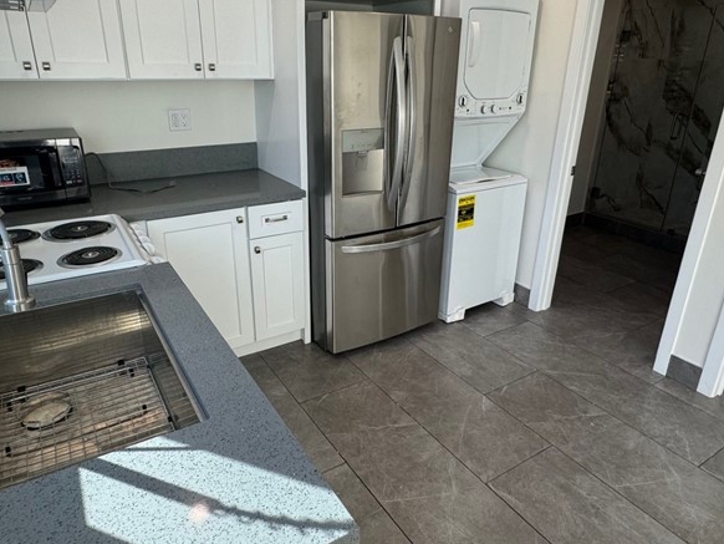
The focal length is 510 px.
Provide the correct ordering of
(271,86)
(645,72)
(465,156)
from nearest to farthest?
1. (271,86)
2. (465,156)
3. (645,72)

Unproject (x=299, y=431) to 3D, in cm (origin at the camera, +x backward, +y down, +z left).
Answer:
(-221, 68, 27)

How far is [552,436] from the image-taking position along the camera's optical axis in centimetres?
223

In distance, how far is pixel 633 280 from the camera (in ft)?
12.4

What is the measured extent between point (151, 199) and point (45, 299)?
1068 millimetres

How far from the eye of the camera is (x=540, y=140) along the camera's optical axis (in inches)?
118

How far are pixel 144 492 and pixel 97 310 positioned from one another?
79cm

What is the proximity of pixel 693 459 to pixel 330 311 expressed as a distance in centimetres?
171

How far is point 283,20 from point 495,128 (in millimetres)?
1433

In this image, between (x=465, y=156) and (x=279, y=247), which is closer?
(x=279, y=247)

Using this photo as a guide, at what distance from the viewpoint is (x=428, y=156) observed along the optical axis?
2.57m

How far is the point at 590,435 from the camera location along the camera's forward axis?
2.23 m

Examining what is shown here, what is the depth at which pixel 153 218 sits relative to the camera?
2.18 metres

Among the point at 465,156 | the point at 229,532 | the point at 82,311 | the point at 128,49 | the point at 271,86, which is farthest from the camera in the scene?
the point at 465,156

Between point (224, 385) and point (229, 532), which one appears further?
point (224, 385)

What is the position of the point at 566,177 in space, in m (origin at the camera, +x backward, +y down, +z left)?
(-2.97, -0.56, -1.20)

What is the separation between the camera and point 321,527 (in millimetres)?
759

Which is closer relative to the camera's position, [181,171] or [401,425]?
[401,425]

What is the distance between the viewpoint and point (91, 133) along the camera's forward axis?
8.15 ft

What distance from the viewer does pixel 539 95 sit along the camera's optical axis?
116 inches

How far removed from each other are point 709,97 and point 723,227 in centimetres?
232

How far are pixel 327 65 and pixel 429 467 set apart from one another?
5.65 ft

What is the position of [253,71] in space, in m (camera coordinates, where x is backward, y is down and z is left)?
(-2.49, -1.01, 0.55)
